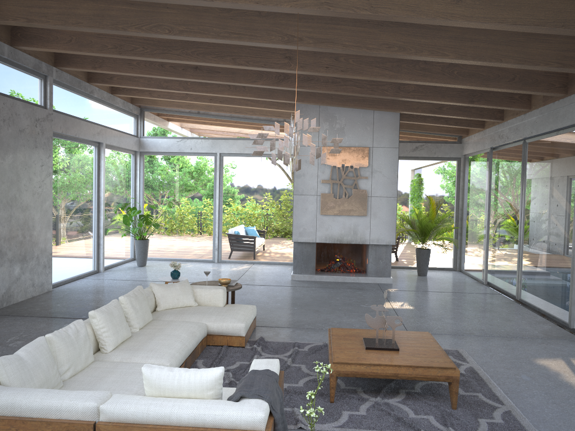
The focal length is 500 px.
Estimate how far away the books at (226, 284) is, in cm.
704.4
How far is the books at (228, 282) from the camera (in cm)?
704.1
